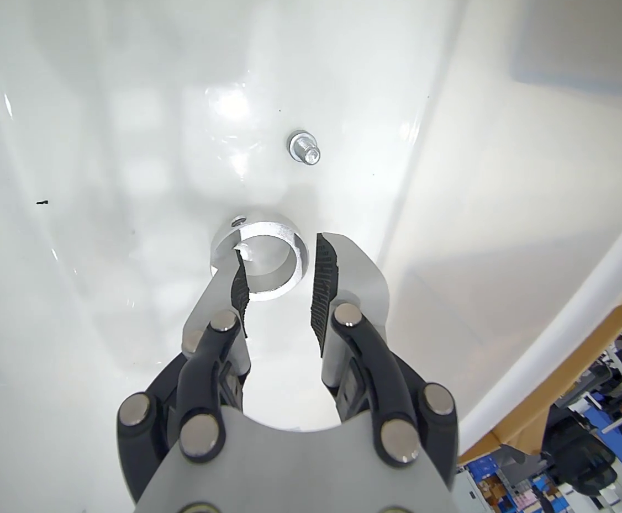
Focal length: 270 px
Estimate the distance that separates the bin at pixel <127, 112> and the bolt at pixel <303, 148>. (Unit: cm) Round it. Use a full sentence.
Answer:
The distance separating the bin at pixel <127, 112> and the bolt at pixel <303, 148> is roughly 7 centimeters.
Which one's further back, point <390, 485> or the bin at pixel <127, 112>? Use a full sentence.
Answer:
Of the pair point <390, 485> and the bin at pixel <127, 112>, the one farther out is the bin at pixel <127, 112>.
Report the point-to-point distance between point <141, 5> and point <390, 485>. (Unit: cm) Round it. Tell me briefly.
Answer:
The straight-line distance between point <141, 5> and point <390, 485> is 15 centimeters.
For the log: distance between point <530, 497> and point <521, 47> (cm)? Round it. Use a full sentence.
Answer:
The vector from point <530, 497> to point <521, 47> has a length of 562 centimeters.
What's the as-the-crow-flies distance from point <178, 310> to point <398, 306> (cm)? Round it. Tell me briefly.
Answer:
Straight-line distance, point <178, 310> to point <398, 306>: 16 centimeters.
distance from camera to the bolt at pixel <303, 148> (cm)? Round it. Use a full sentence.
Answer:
Relative to the camera, the bolt at pixel <303, 148> sits at a depth of 11 centimeters.
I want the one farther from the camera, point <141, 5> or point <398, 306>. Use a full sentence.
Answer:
Of point <141, 5> and point <398, 306>, the more remote from the camera is point <398, 306>.
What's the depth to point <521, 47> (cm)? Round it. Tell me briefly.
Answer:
The depth of point <521, 47> is 12 centimeters.
